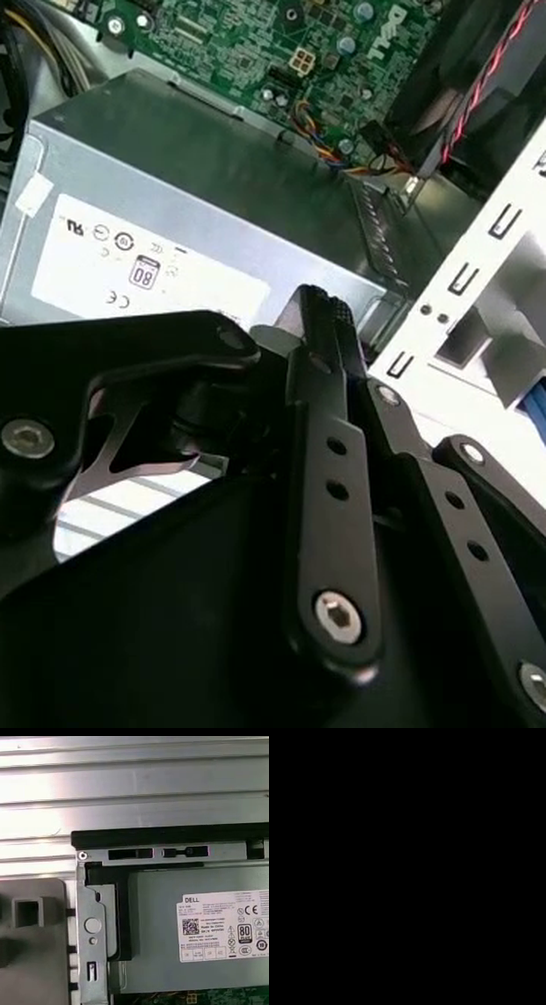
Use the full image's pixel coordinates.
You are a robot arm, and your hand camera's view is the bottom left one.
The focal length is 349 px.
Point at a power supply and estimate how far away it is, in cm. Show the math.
Pixel: (236, 927)
Edges: (215, 864), (222, 986)
Apparent span = sqrt((222 - 215)^2 + (986 - 864)^2) = 122 px
Physical span ≈ 7.7 cm
Distance = focal length * physical span / apparent span = 349 * 7.7 / 122 = 22.0 cm
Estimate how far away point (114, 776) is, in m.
0.381
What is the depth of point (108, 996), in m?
0.203
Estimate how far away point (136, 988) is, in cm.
21.7
